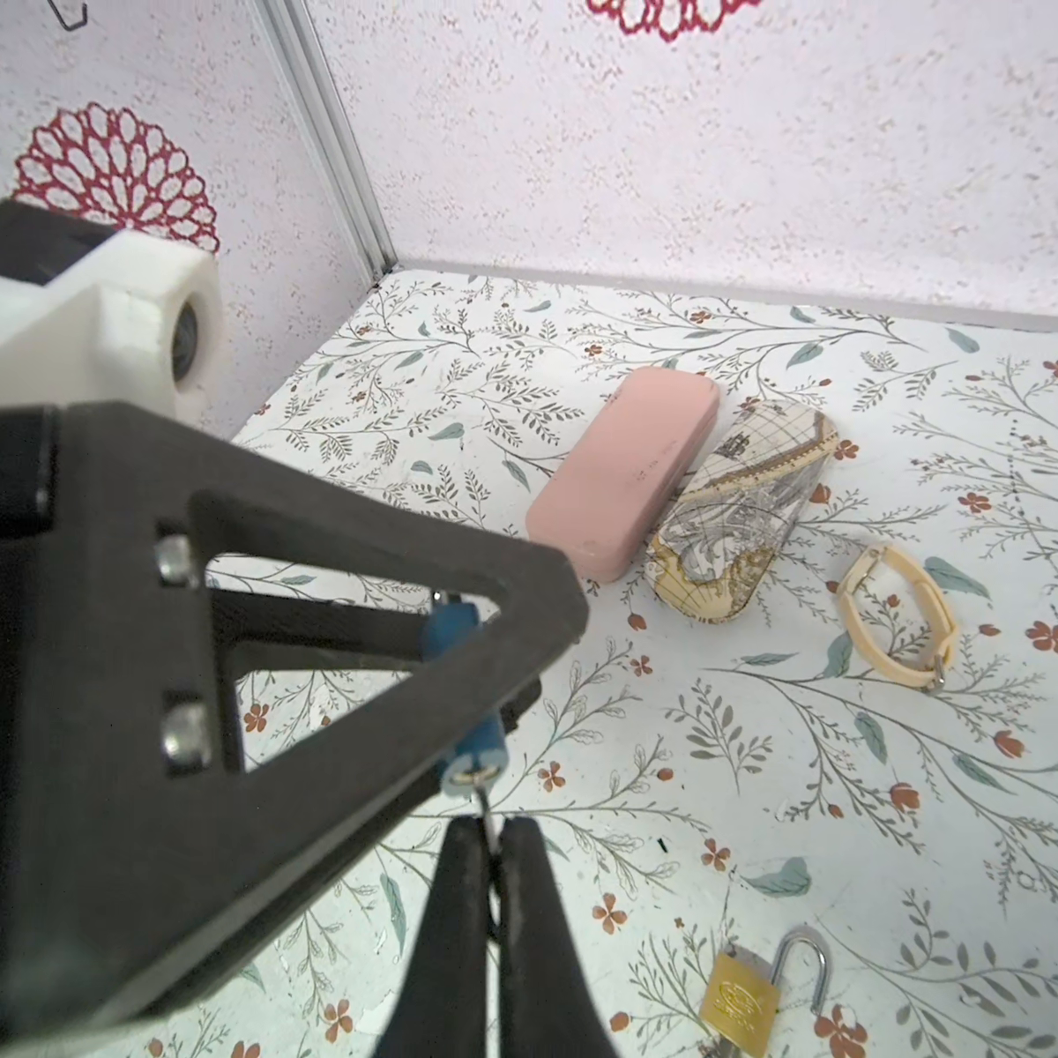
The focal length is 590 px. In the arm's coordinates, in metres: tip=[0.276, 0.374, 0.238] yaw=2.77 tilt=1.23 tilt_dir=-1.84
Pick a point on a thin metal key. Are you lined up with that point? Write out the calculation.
Thin metal key: at (493, 840)
Going straight down, the gripper lands at: (489, 852)
Gap right in the image: about 0.002 m
Gap up in the image: about 0.000 m
Image right, in the arm's axes = (cos(yaw), sin(yaw)) = (cos(2.77), sin(2.77)) = (-0.932, 0.363)
Image up, in the arm's axes = (-sin(yaw), cos(yaw)) = (-0.363, -0.932)
Move = gap right * image right + gap up * image up = 0.002 * (-0.932, 0.363) + 0.000 * (-0.363, -0.932) = (-0.002, 0.001) m
Goal = tip + move = (0.276, 0.374) + (-0.002, 0.001) = (0.274, 0.375) m
Distance to move = sqrt((-0.002)^2 + 0.001^2) = 0.002 m
Lined up (within 0.02 m)? 0.002 < 0.02, so yes
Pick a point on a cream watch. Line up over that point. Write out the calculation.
Cream watch: at (896, 618)
Going straight down, the gripper lands at: (489, 852)
Gap right in the image: about 0.161 m
Gap up in the image: about 0.146 m
Image right, in the arm's axes = (cos(yaw), sin(yaw)) = (cos(2.77), sin(2.77)) = (-0.932, 0.363)
Image up, in the arm's axes = (-sin(yaw), cos(yaw)) = (-0.363, -0.932)
Move = gap right * image right + gap up * image up = 0.161 * (-0.932, 0.363) + 0.146 * (-0.363, -0.932) = (-0.203, -0.078) m
Goal = tip + move = (0.276, 0.374) + (-0.203, -0.078) = (0.073, 0.296) m
Distance to move = sqrt((-0.203)^2 + (-0.078)^2) = 0.217 m
Lined up already (within 0.02 m)? 0.217 >= 0.02, so no
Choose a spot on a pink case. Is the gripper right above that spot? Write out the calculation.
Pink case: at (625, 473)
Going straight down, the gripper lands at: (489, 852)
Gap right in the image: about 0.039 m
Gap up in the image: about 0.250 m
Image right, in the arm's axes = (cos(yaw), sin(yaw)) = (cos(2.77), sin(2.77)) = (-0.932, 0.363)
Image up, in the arm's axes = (-sin(yaw), cos(yaw)) = (-0.363, -0.932)
Move = gap right * image right + gap up * image up = 0.039 * (-0.932, 0.363) + 0.250 * (-0.363, -0.932) = (-0.127, -0.219) m
Goal = tip + move = (0.276, 0.374) + (-0.127, -0.219) = (0.149, 0.155) m
Distance to move = sqrt((-0.127)^2 + (-0.219)^2) = 0.253 m
Lined up (within 0.02 m)? 0.253 >= 0.02, so no
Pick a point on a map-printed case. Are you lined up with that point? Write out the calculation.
Map-printed case: at (735, 512)
Going straight down, the gripper lands at: (489, 852)
Gap right in the image: about 0.094 m
Gap up in the image: about 0.201 m
Image right, in the arm's axes = (cos(yaw), sin(yaw)) = (cos(2.77), sin(2.77)) = (-0.932, 0.363)
Image up, in the arm's axes = (-sin(yaw), cos(yaw)) = (-0.363, -0.932)
Move = gap right * image right + gap up * image up = 0.094 * (-0.932, 0.363) + 0.201 * (-0.363, -0.932) = (-0.161, -0.153) m
Goal = tip + move = (0.276, 0.374) + (-0.161, -0.153) = (0.115, 0.221) m
Distance to move = sqrt((-0.161)^2 + (-0.153)^2) = 0.222 m
Lined up (within 0.02 m)? 0.222 >= 0.02, so no
